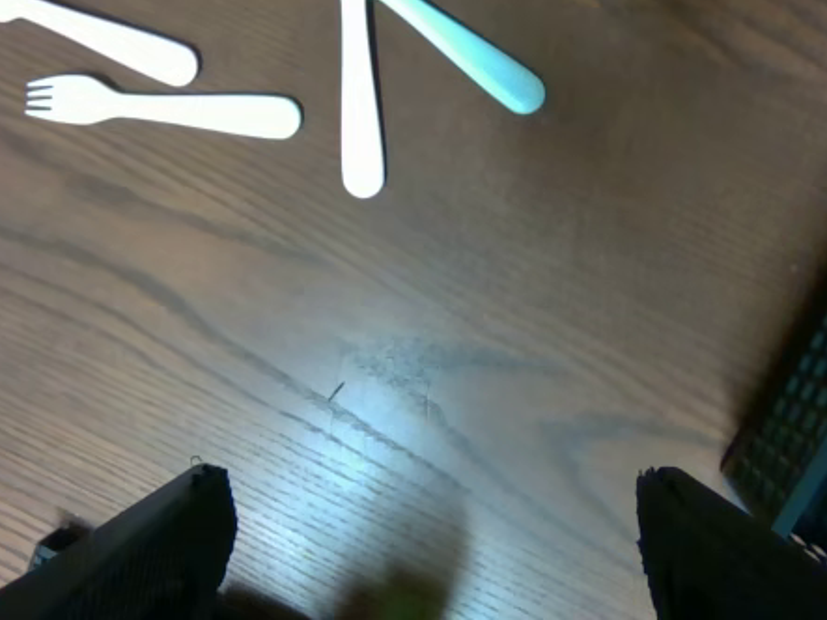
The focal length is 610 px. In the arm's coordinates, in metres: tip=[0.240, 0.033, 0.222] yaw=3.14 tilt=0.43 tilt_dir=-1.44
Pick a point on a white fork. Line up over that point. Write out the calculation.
White fork: pixel (363, 137)
Spot straight below the gripper: (452, 335)
Offset right in the picture ~ -0.048 m
Offset up in the picture ~ 0.106 m
Picture right, in the arm's axes = (cos(yaw), sin(yaw)) = (cos(3.14), sin(3.14)) = (-1.000, 0.002)
Picture up, in the arm's axes = (-sin(yaw), cos(yaw)) = (-0.002, -1.000)
Move = offset right * picture right + offset up * picture up = -0.048 * (-1.000, 0.002) + 0.106 * (-0.002, -1.000) = (0.048, -0.106) m
Target = tip + move = (0.240, 0.033) + (0.048, -0.106) = (0.288, -0.073) m
Length of the move = sqrt(0.048**2 + (-0.106)**2) = 0.116 m
Lined up to begin with (within 0.02 m)? 0.116 >= 0.02, so no
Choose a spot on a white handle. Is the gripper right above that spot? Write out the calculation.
White handle: pixel (155, 56)
Spot straight below the gripper: (452, 335)
Offset right in the picture ~ -0.165 m
Offset up in the picture ~ 0.151 m
Picture right, in the arm's axes = (cos(yaw), sin(yaw)) = (cos(3.14), sin(3.14)) = (-1.000, 0.002)
Picture up, in the arm's axes = (-sin(yaw), cos(yaw)) = (-0.002, -1.000)
Move = offset right * picture right + offset up * picture up = -0.165 * (-1.000, 0.002) + 0.151 * (-0.002, -1.000) = (0.165, -0.151) m
Target = tip + move = (0.240, 0.033) + (0.165, -0.151) = (0.405, -0.118) m
Length of the move = sqrt(0.165**2 + (-0.151)**2) = 0.224 m
Lined up (within 0.02 m)? 0.224 >= 0.02, so no
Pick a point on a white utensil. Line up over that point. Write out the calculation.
White utensil: pixel (70, 98)
Spot straight below the gripper: (452, 335)
Offset right in the picture ~ -0.216 m
Offset up in the picture ~ 0.130 m
Picture right, in the arm's axes = (cos(yaw), sin(yaw)) = (cos(3.14), sin(3.14)) = (-1.000, 0.002)
Picture up, in the arm's axes = (-sin(yaw), cos(yaw)) = (-0.002, -1.000)
Move = offset right * picture right + offset up * picture up = -0.216 * (-1.000, 0.002) + 0.130 * (-0.002, -1.000) = (0.216, -0.130) m
Target = tip + move = (0.240, 0.033) + (0.216, -0.130) = (0.456, -0.097) m
Length of the move = sqrt(0.216**2 + (-0.130)**2) = 0.252 m
Lined up to begin with (within 0.02 m)? 0.252 >= 0.02, so no
